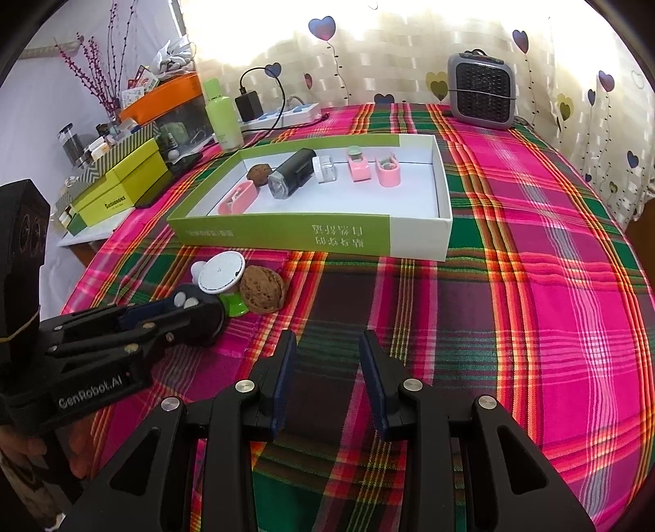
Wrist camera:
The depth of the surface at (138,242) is 0.275m.
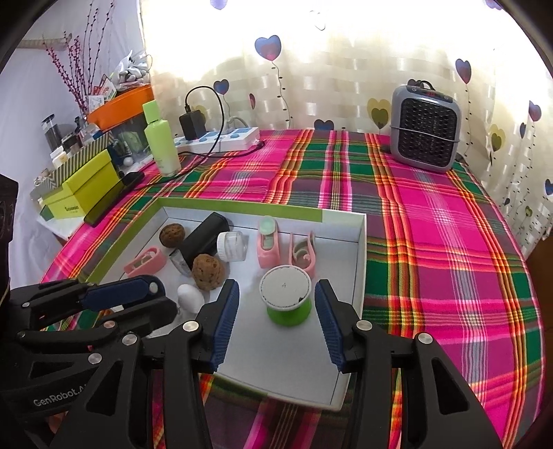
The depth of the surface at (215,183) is 0.311m.
